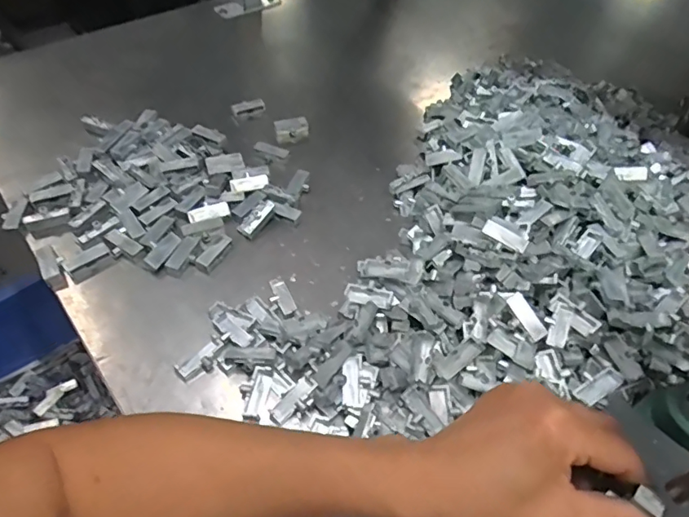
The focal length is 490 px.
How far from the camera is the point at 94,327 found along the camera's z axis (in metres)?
0.383

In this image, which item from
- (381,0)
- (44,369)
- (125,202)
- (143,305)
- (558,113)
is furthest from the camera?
(381,0)

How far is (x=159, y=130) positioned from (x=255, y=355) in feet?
0.994

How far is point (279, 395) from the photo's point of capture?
351mm

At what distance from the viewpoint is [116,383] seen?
358 mm

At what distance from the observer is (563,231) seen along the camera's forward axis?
40.8 centimetres

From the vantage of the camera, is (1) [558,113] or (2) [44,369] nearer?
(1) [558,113]

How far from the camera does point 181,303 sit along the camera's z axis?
40.0cm

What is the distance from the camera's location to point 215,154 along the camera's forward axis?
51.3cm

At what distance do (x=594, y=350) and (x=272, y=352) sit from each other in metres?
0.241

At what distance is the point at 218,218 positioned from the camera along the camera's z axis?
45.0 cm

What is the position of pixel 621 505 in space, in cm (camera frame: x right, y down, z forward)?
(12.6, 11.2, 22.4)

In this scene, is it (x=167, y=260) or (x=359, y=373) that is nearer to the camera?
(x=359, y=373)

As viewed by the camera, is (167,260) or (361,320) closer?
(361,320)

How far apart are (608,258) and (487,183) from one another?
12.0 centimetres

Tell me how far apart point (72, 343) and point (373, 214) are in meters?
0.495

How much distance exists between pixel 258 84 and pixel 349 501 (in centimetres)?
75.5

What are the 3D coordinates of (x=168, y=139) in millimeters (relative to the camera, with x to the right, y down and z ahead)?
(-189, -127, 527)

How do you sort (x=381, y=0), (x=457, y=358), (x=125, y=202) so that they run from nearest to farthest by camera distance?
(x=457, y=358), (x=125, y=202), (x=381, y=0)

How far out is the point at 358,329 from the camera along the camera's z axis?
1.217ft

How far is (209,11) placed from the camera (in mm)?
720

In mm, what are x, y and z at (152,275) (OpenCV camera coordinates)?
(-162, 14, 414)

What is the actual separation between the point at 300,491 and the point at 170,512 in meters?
0.062
